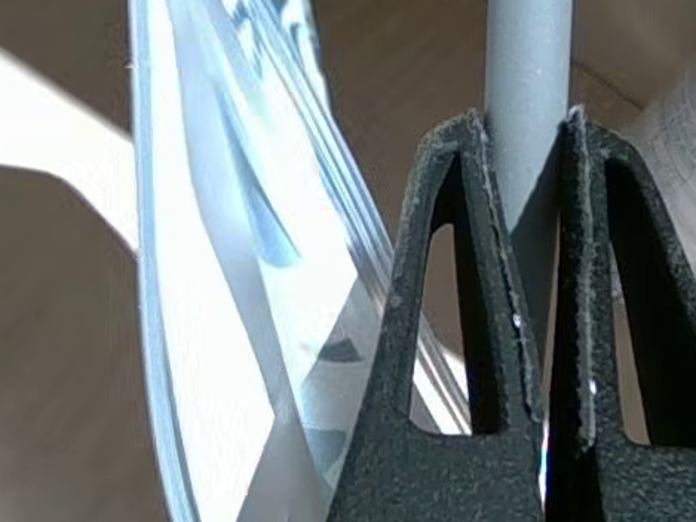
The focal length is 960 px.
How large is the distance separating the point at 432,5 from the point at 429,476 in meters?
0.29

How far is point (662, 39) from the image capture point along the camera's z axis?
338 mm

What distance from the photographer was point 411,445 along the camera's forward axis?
82mm

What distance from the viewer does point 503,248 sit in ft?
0.34

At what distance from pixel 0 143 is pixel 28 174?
1.2cm

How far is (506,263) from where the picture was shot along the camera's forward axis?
0.10 metres

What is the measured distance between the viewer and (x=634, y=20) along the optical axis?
338mm

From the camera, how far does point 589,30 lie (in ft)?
1.15

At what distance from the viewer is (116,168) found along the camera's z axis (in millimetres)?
271

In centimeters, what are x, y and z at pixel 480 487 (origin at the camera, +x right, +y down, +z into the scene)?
(1.1, 1.8, 7.8)

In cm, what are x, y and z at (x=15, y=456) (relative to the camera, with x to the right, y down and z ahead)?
(-7.3, 4.3, 22.5)

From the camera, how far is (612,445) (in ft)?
0.26
